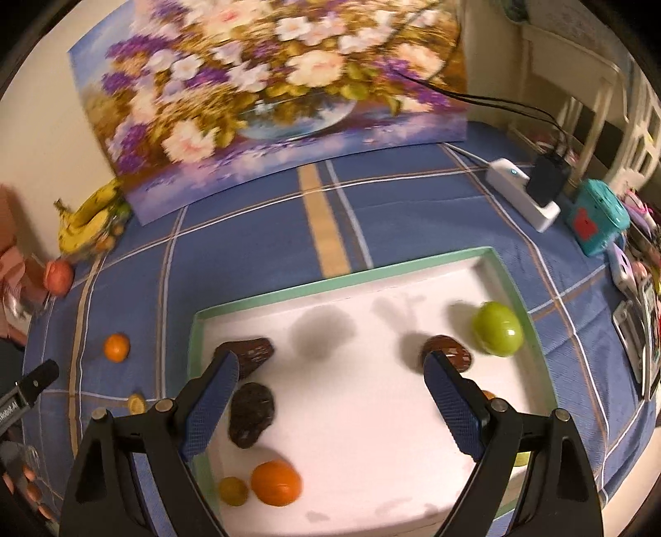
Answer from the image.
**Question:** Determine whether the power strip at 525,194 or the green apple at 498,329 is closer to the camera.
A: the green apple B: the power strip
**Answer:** A

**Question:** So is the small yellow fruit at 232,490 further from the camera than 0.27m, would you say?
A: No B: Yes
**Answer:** A

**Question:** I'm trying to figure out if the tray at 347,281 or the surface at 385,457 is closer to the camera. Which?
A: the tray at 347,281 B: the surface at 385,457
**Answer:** B

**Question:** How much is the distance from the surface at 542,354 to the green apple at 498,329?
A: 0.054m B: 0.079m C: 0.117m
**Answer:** A

